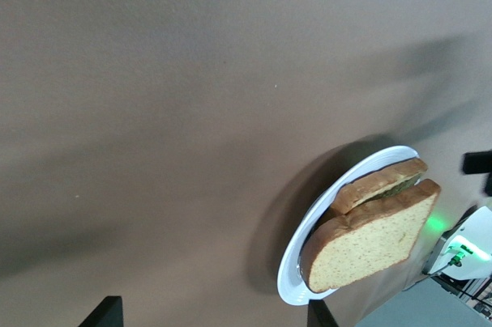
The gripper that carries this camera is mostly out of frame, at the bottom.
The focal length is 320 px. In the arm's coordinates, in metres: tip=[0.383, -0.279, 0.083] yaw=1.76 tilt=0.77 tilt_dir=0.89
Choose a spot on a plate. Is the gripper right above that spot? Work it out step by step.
Plate: pixel (293, 290)
Going straight down, the gripper lands at: (151, 219)
Gap right in the picture ≈ 0.128 m
Gap up in the picture ≈ -0.151 m
Picture right, in the arm's axes = (cos(yaw), sin(yaw)) = (cos(1.76), sin(1.76)) = (-0.188, 0.982)
Picture up, in the arm's axes = (-sin(yaw), cos(yaw)) = (-0.982, -0.188)
Move = gap right × picture right + gap up × picture up = 0.128 × (-0.188, 0.982) + (-0.151) × (-0.982, -0.188) = (0.124, 0.154) m
New position = tip + move = (0.383, -0.279) + (0.124, 0.154) = (0.507, -0.125) m
Distance to move = √(0.124² + 0.154²) = 0.198 m
Lined up (within 0.02 m)? 0.198 ≥ 0.02, so no
